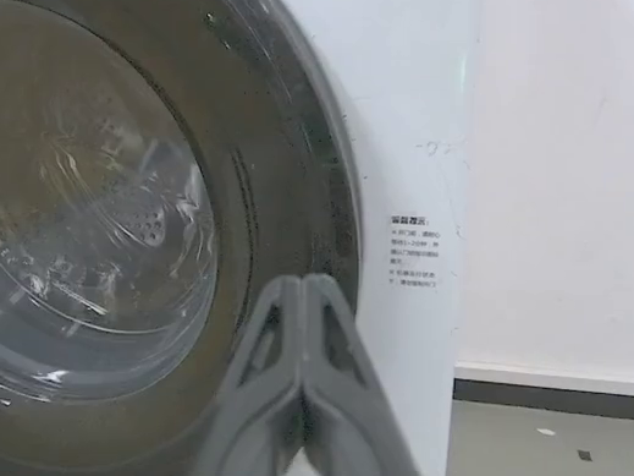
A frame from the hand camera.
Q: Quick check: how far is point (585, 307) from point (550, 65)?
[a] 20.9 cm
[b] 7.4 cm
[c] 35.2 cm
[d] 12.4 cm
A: [c] 35.2 cm
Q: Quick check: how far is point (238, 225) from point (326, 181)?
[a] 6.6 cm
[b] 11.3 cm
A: [a] 6.6 cm
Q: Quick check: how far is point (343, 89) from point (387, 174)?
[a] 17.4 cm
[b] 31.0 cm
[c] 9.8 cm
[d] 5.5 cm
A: [d] 5.5 cm
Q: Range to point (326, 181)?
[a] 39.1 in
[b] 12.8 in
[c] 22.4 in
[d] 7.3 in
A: [b] 12.8 in
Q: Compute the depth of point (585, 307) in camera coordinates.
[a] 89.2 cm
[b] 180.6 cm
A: [a] 89.2 cm
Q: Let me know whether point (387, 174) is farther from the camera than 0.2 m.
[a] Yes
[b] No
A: [a] Yes
